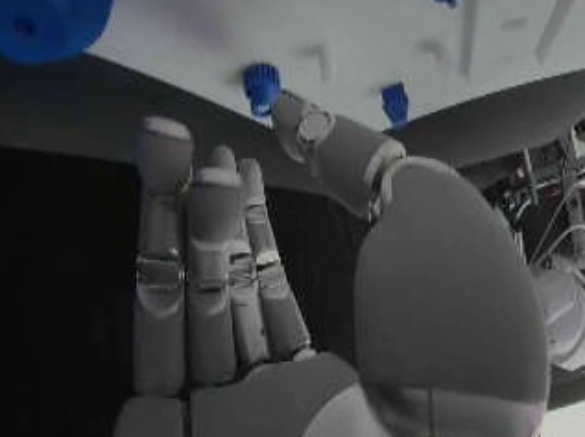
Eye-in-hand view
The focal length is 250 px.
true width of the blue peg located at (262, 85) (cm): 2.2
